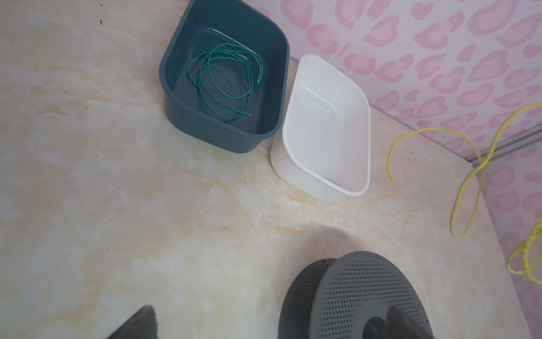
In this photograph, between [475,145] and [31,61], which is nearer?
[31,61]

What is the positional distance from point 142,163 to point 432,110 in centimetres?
70.8

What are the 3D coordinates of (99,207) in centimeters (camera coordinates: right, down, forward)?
(-18.4, 3.8, 25.3)

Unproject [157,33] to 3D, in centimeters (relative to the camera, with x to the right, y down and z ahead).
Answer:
(-17.9, -20.0, 38.8)

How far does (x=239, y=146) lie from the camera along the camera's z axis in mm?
336

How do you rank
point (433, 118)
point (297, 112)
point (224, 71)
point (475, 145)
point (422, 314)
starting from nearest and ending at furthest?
point (422, 314) → point (224, 71) → point (297, 112) → point (433, 118) → point (475, 145)

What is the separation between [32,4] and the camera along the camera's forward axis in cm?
31.2

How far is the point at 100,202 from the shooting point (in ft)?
0.84

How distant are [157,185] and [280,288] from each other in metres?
0.20

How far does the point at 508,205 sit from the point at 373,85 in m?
0.54

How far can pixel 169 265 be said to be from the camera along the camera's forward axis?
0.856 ft

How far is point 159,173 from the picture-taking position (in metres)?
0.30

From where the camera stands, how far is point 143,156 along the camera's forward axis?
0.30m

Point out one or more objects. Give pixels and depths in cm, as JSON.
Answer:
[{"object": "white bin", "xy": [290, 165], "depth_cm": 33.7}, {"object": "dark blue bin", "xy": [194, 117], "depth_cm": 29.1}]

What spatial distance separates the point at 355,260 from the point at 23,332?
33.3cm

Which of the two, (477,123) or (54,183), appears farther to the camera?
(477,123)

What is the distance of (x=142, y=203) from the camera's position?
27.4cm

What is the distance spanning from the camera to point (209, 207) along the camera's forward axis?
310 mm
